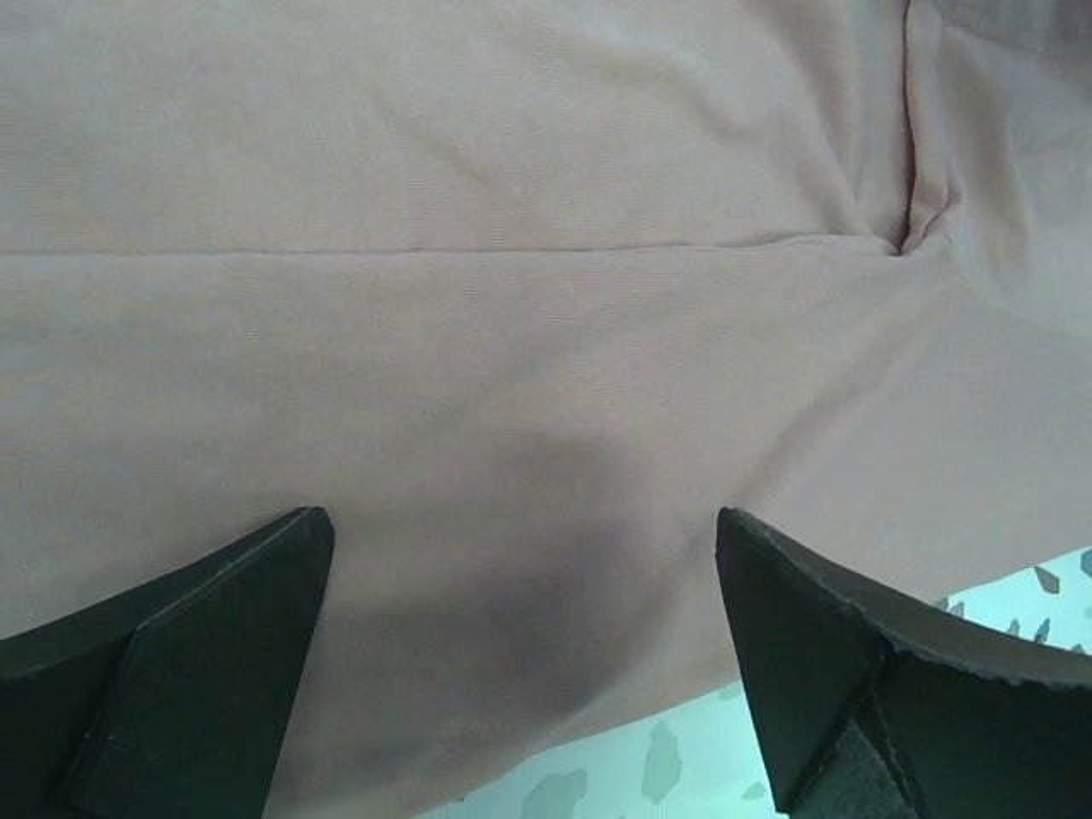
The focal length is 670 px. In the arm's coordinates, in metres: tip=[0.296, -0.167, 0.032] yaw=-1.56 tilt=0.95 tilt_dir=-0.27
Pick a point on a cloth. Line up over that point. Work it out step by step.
Cloth: at (514, 282)
Where the gripper would land: (493, 516)
Gap right in the picture ≈ 0.005 m
Gap up in the picture ≈ 0.060 m
Picture right, in the arm's axes = (cos(yaw), sin(yaw)) = (cos(-1.56), sin(-1.56)) = (0.011, -1.000)
Picture up, in the arm's axes = (-sin(yaw), cos(yaw)) = (1.000, 0.011)
Move = gap right × picture right + gap up × picture up = 0.005 × (0.011, -1.000) + 0.060 × (1.000, 0.011) = (0.060, -0.004) m
Target = tip + move = (0.296, -0.167) + (0.060, -0.004) = (0.356, -0.171) m
Length of the move = √(0.060² + (-0.004)²) = 0.060 m
Lined up to begin with (within 0.02 m)? 0.060 ≥ 0.02, so no
